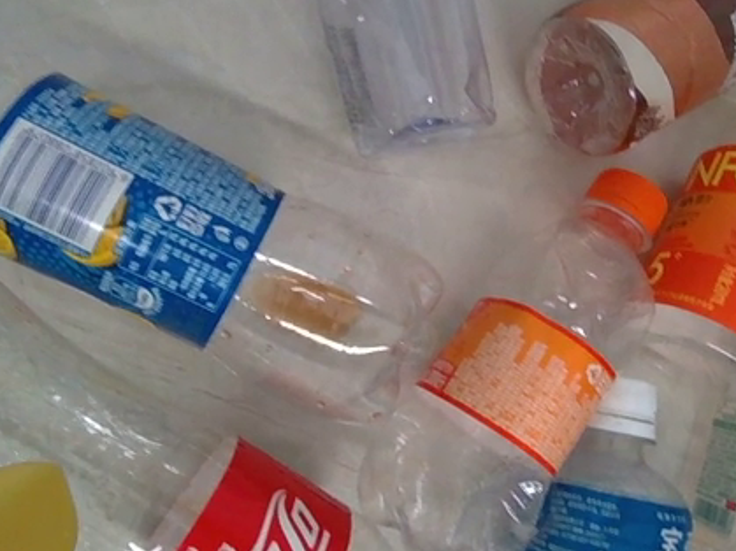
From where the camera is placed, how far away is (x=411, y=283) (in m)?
0.225

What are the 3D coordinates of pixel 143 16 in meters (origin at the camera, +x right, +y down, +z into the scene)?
(-0.082, -0.095, 0.252)

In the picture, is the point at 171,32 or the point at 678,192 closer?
the point at 171,32

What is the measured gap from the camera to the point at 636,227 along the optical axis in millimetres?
251

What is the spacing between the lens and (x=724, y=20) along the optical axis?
236mm

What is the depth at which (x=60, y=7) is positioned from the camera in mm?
246

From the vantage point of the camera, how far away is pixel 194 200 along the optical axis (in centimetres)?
19.8

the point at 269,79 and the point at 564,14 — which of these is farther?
the point at 269,79

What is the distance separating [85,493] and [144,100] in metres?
0.135

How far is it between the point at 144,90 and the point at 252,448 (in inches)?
5.22

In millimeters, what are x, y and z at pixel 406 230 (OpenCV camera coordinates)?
(16, -18, 272)

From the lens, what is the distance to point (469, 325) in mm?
244

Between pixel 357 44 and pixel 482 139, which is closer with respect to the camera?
pixel 357 44

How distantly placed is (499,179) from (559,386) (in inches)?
3.80

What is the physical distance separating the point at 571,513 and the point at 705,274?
0.316ft

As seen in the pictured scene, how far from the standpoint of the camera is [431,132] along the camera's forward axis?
0.244m

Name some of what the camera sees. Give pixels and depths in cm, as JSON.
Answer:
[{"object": "blue-label bottle", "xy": [125, 209], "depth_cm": 19.3}, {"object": "orange-label bottle", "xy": [513, 379], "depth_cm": 22.2}]

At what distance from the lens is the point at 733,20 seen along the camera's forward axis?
238mm
